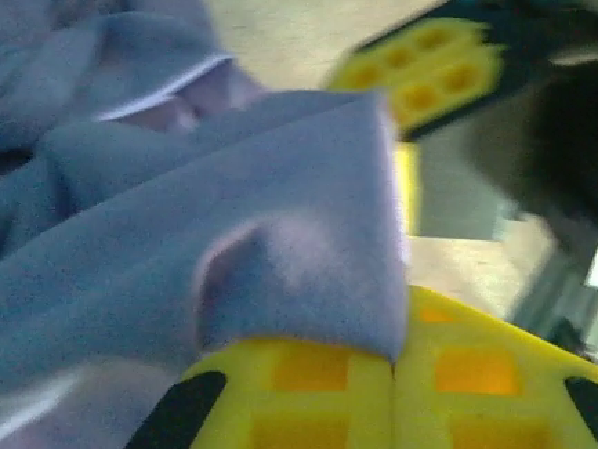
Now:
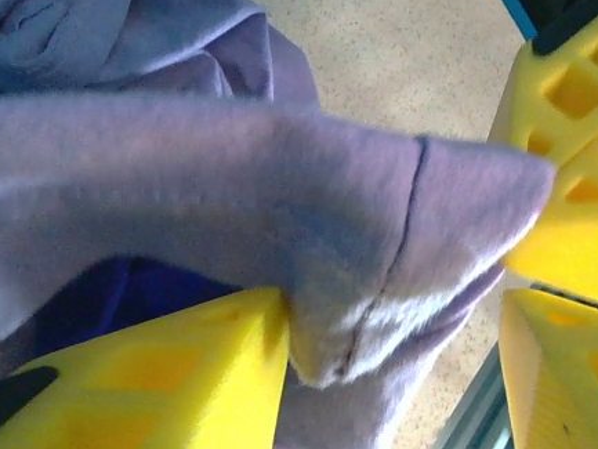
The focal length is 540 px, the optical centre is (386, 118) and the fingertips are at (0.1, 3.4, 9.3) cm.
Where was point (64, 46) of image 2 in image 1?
[24, 93]
